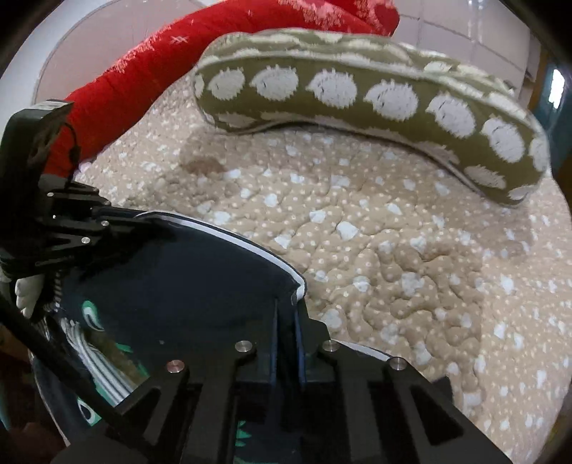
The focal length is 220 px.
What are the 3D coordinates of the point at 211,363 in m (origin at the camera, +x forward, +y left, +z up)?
(0.065, 0.024, -0.041)

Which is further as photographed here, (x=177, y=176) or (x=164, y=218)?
(x=177, y=176)

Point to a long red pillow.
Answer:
(186,57)

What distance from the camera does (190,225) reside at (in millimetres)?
154

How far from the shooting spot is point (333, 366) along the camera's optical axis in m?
0.068

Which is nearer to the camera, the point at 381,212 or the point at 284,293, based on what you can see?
the point at 284,293

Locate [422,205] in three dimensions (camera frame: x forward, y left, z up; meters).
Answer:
(0.145, -0.111, 0.032)

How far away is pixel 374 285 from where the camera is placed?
0.410 feet

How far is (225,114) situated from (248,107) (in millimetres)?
30

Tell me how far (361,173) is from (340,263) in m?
0.085

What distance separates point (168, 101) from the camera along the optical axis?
316mm

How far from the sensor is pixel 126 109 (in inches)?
11.35

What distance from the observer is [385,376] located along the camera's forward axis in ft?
0.197

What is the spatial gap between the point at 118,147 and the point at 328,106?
35.7 centimetres

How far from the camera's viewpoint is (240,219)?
6.33 inches

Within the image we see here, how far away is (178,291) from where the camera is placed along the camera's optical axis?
136 millimetres

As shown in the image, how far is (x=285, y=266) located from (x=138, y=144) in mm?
340

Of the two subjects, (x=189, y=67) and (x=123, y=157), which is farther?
(x=189, y=67)
